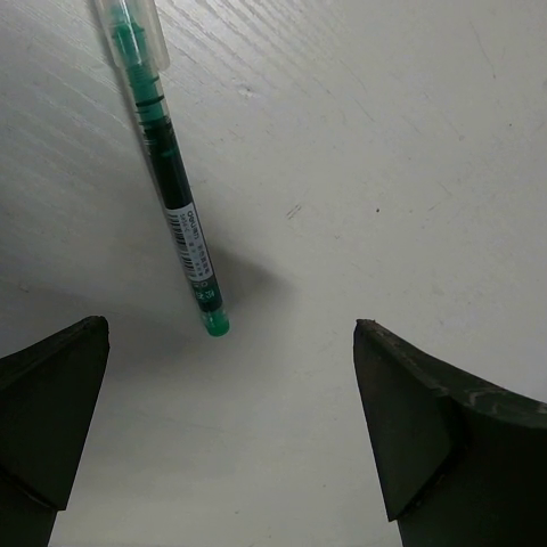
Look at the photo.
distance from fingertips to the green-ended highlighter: 4 inches
